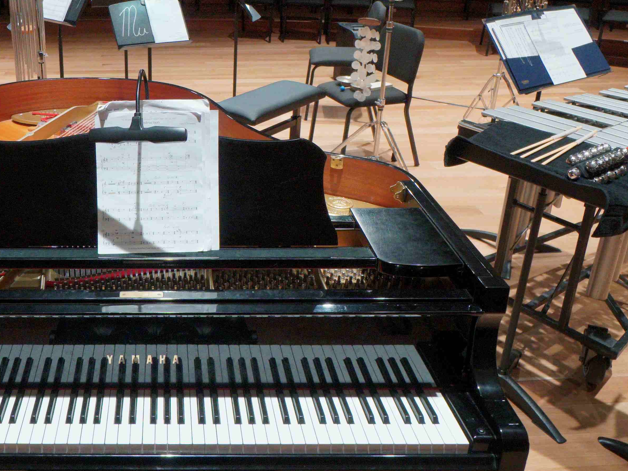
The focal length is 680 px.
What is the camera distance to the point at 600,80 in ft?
21.7

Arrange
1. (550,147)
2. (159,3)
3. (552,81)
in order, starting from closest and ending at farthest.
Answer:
(550,147) → (552,81) → (159,3)

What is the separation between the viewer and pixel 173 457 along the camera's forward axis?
1.26 m

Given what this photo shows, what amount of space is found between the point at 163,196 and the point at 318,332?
0.41m

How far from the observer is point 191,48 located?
269 inches

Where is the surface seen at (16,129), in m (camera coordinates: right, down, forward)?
(-1.25, -0.44, 2.67)

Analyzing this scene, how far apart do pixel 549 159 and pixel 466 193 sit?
6.09 feet

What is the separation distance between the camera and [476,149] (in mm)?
2378

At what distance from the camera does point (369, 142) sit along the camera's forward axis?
4757mm

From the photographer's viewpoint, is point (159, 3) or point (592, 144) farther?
point (159, 3)

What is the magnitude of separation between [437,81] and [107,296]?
537 centimetres

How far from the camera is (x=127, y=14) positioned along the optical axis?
11.2 feet

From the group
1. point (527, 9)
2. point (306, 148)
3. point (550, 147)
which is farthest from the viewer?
point (527, 9)

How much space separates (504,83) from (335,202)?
4.28 m

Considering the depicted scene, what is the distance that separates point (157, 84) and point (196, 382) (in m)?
1.57

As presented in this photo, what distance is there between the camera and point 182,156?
54.6 inches

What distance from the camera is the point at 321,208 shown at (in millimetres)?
1499

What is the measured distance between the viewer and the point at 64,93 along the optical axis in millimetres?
2793

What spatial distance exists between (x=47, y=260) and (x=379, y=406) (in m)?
0.69

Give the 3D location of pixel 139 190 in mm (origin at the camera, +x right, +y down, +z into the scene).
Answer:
(-364, -92, 1375)

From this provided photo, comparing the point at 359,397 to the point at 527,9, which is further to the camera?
the point at 527,9

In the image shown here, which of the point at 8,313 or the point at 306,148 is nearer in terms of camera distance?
the point at 8,313

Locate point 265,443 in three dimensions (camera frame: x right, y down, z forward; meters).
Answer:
(-0.10, 0.36, 1.30)
